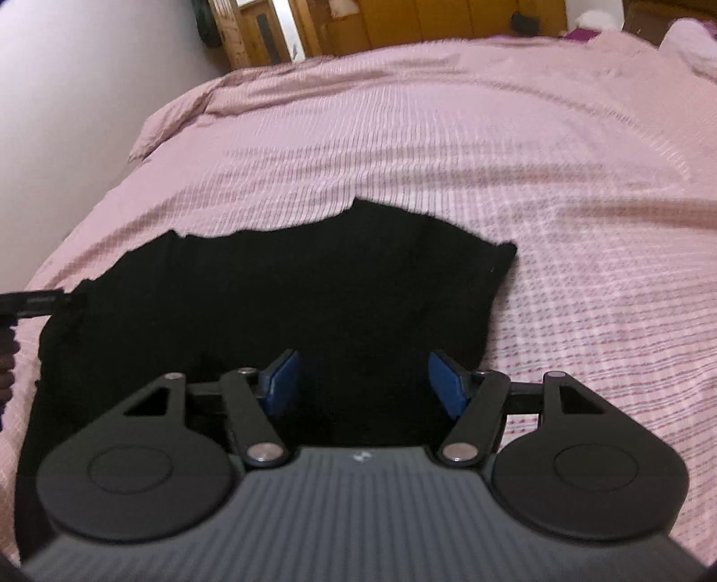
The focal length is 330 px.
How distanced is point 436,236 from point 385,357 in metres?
0.114

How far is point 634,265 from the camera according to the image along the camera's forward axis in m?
0.195

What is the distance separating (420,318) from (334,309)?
0.211ft

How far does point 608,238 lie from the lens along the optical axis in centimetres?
22.1

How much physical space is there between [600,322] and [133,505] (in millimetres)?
236

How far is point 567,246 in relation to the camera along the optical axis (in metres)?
0.228

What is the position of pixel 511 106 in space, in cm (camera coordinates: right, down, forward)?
(23.8, -27.8, 45.3)

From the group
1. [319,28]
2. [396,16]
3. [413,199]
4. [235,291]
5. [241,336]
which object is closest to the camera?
[241,336]

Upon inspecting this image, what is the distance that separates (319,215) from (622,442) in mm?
325

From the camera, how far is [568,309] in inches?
7.49

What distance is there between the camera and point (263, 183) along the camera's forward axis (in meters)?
0.416

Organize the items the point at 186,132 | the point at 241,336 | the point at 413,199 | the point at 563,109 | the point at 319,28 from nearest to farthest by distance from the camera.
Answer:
1. the point at 241,336
2. the point at 413,199
3. the point at 563,109
4. the point at 186,132
5. the point at 319,28

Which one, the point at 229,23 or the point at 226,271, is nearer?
the point at 226,271

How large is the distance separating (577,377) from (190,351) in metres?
0.273

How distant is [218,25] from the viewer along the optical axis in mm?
1950

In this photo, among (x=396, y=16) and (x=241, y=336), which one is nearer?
(x=241, y=336)

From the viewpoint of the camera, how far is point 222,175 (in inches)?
17.63

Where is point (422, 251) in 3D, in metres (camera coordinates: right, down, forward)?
(0.043, -0.020, 0.249)

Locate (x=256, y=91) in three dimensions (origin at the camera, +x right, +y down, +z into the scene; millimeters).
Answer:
(-326, -557, 846)

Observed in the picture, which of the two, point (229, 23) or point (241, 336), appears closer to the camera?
point (241, 336)

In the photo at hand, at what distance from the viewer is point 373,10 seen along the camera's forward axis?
1969 millimetres

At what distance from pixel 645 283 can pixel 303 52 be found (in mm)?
3326

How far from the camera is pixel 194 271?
1.034ft
